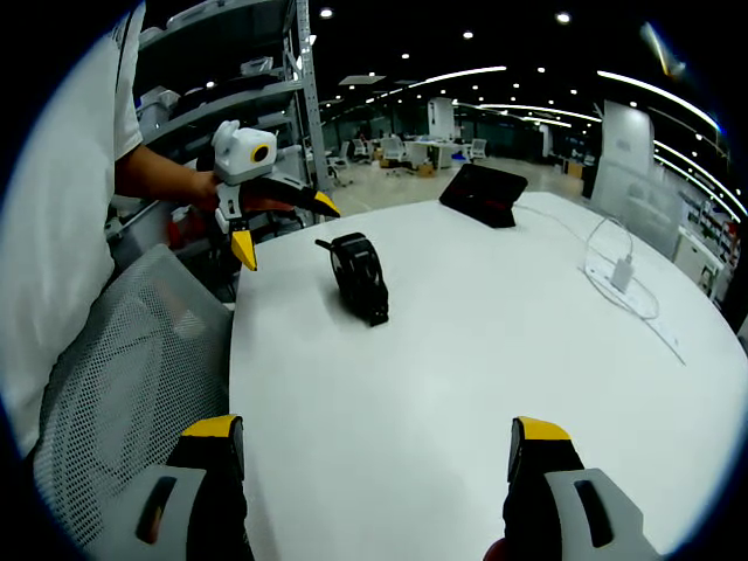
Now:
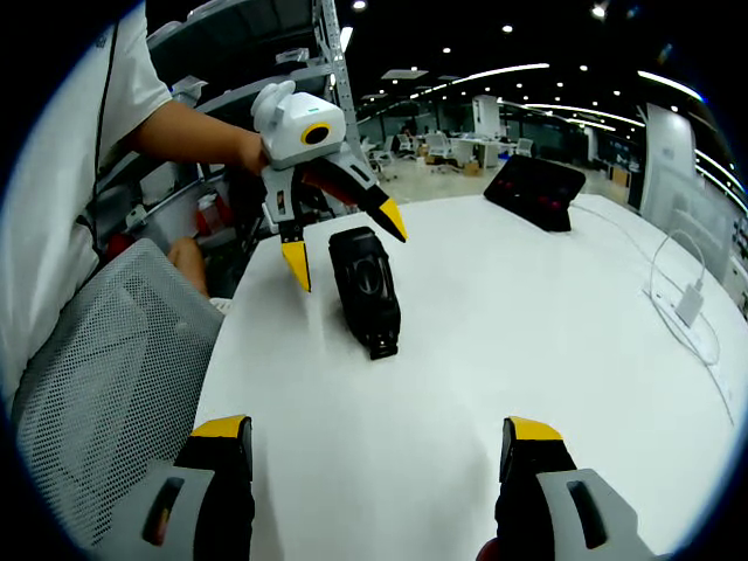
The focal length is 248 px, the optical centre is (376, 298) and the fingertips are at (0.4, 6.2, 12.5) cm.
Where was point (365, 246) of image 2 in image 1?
[362, 246]
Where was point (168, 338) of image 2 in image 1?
[188, 332]
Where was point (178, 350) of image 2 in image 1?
[198, 342]
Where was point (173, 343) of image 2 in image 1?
[193, 336]
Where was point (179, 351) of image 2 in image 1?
[199, 343]
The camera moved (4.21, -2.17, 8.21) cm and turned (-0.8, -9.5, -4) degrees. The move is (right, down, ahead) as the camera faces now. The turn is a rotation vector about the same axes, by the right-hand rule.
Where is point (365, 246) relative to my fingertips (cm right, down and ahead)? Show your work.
In image 1: (362, 246)
Lens distortion: small
Corrected for the turn = (362, 246) rotated by (0.8, 9.5, 4) degrees = (407, 243)
Parallax in x = 407 − 365 = 42 px
Pixels from centre = 407 − 376 = 31 px
Depth = (focal length × move right − pixels from centre × move ahead) ÷ parallax = (248 × 4.21 − 31 × 8.21) ÷ 42 = (1044.08 − 254.51) ÷ 42 = 789.57 ÷ 42 = 18.8 cm
Right of the camera = (x − centre x) × depth ÷ focal length = (365 − 376) × 18.8 ÷ 248 = -0.8 cm
Down from the camera = (y − centre y) × depth ÷ focal length = (246 − 298) × 18.8 ÷ 248 = -3.9 cm
Offset = (right, down, depth) − fingertips = (-0.8, -3.9, 18.8) − (0.4, 6.2, 12.5) = (-1.2, -10.1, 6.3) cm
Would closing now pinch that exact spot? no
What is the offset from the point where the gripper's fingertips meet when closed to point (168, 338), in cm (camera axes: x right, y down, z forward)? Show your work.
In image 1: (188, 332)
Lens distortion: too large to triangulate
Depth ≈ 21.2 cm
Right of the camera ≈ -24.4 cm
Down from the camera ≈ 4.7 cm
Offset = (right, down, depth) − fingertips = (-24.4, 4.7, 21.2) − (0.4, 6.2, 12.5) = (-24.8, -1.5, 8.7) cm
Would closing now pinch that exact spot? no
